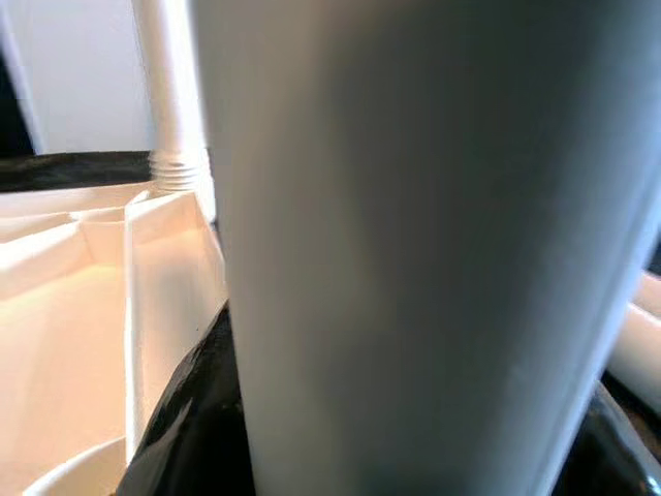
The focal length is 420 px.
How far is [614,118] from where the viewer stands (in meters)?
0.04

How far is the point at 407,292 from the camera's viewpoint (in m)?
0.05

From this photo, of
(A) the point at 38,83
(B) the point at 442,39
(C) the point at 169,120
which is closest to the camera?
(B) the point at 442,39

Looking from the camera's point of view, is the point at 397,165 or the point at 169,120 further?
the point at 169,120

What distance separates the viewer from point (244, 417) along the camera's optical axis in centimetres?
6.1

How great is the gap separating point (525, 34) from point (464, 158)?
1.2 centimetres

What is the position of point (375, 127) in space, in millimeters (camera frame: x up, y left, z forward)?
(12, -5, 43)

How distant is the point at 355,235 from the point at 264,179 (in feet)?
0.04

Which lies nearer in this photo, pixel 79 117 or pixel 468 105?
pixel 468 105

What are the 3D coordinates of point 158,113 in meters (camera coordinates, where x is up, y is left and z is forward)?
(0.091, 0.121, 0.292)

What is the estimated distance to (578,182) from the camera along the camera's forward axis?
1.71 inches

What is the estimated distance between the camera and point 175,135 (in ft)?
0.98

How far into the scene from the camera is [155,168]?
12.02 inches

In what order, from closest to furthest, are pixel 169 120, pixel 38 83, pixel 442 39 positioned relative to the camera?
pixel 442 39, pixel 169 120, pixel 38 83

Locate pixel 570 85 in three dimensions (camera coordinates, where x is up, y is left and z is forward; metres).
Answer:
(0.015, -0.023, 0.040)

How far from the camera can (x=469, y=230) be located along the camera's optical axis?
0.148ft

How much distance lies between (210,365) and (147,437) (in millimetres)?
13

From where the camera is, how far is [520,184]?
0.142 feet

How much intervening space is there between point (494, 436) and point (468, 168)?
37mm

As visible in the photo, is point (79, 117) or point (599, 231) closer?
point (599, 231)

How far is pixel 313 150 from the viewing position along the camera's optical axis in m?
0.04

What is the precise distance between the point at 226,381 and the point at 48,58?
59.7 centimetres

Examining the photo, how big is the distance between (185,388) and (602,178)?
60mm
